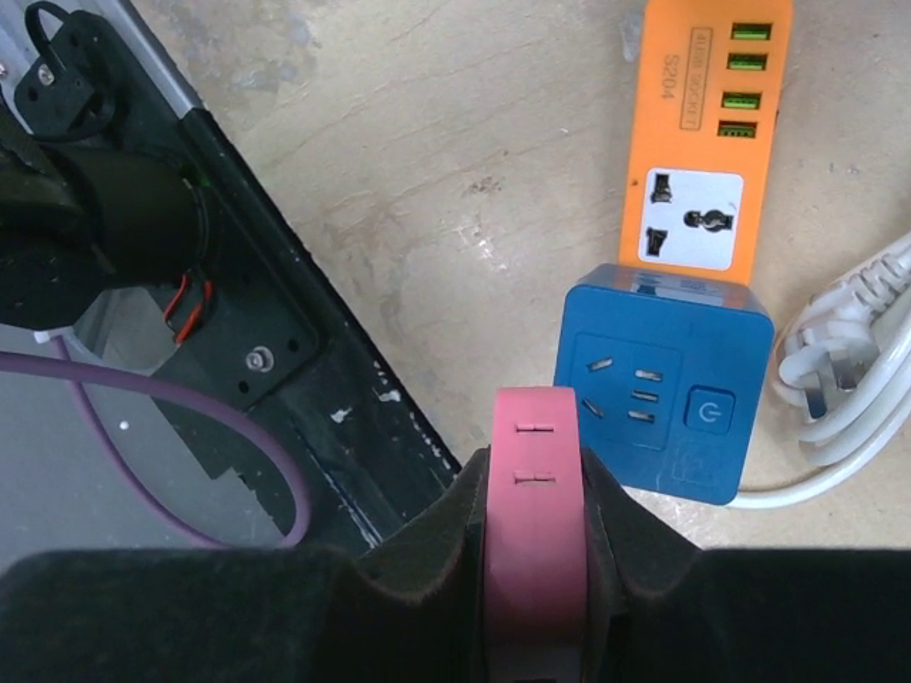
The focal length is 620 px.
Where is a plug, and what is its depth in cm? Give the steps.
Position in the image: (665, 340)
Endpoints: (556, 360), (757, 400)
Span in the image = sqrt((757 - 556)**2 + (400 - 360)**2) = 205 px
True span ~ 5.8 cm
Distance from the camera = focal length * true span / span in the image = 620 * 5.8 / 205 = 17.5 cm
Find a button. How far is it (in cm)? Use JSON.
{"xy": [712, 401], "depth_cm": 17.4}
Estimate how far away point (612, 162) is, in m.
0.255
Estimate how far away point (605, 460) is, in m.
0.187
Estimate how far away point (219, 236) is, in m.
0.298
